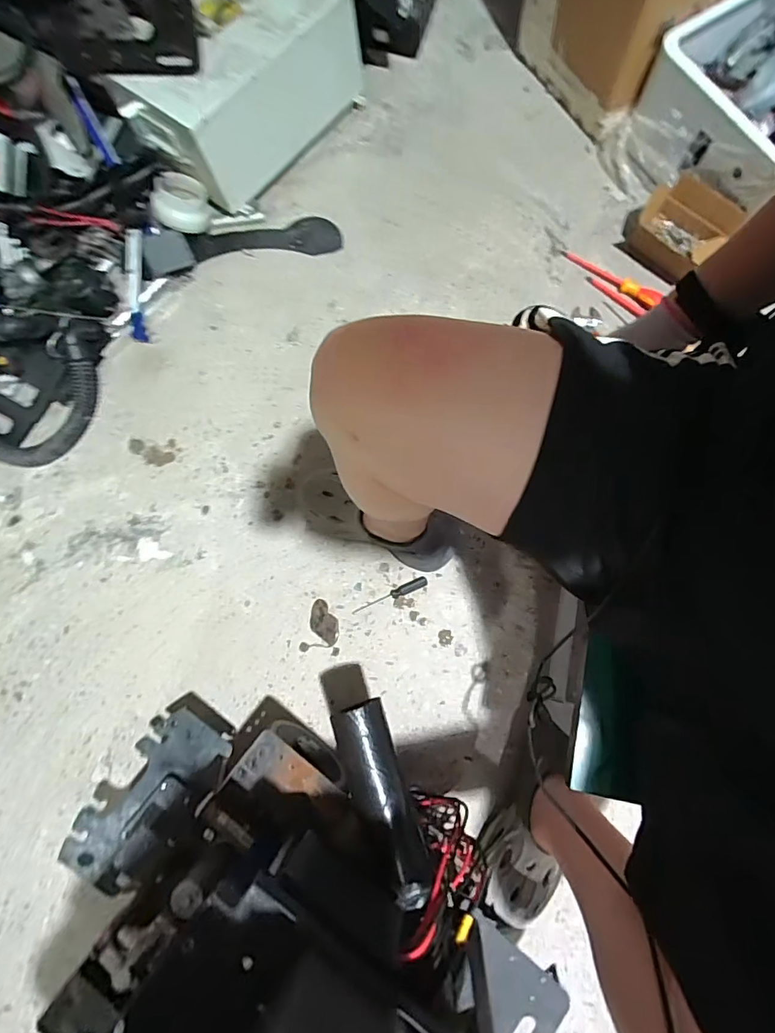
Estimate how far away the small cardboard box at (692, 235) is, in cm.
97.4
